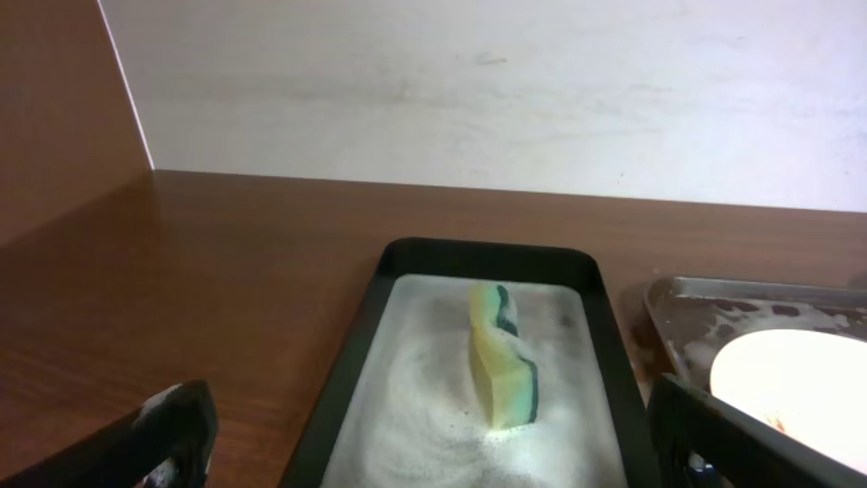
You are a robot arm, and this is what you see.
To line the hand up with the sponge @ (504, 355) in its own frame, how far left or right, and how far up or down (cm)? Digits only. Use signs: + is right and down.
[4.3, 10.5]

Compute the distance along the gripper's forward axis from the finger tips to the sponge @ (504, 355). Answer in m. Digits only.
0.138

